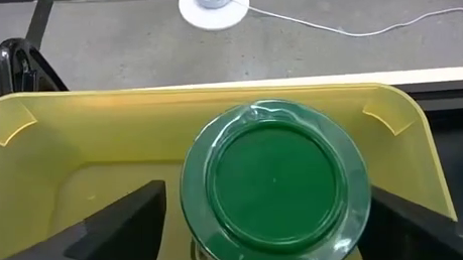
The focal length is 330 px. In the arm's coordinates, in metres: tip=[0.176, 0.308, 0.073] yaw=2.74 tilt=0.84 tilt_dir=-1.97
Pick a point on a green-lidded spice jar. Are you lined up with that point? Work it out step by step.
Green-lidded spice jar: pixel (275, 186)
Going straight down, the gripper lands at: (258, 193)
Offset right in the image ~ 0.001 m
Offset up in the image ~ -0.009 m (measured in the arm's xy plane; from this camera angle, the point appears above the landing spot)
Image right, in the arm's axes = (cos(yaw), sin(yaw)) = (cos(2.74), sin(2.74)) = (-0.920, 0.391)
Image up, in the arm's axes = (-sin(yaw), cos(yaw)) = (-0.391, -0.920)
Move = offset right * image right + offset up * image up = 0.001 * (-0.920, 0.391) + (-0.009) * (-0.391, -0.920) = (0.003, 0.009) m
New position = tip + move = (0.176, 0.308) + (0.003, 0.009) = (0.179, 0.317) m
Distance to move = sqrt(0.003**2 + 0.009**2) = 0.009 m
Lined up (within 0.02 m)? 0.009 < 0.02, so yes
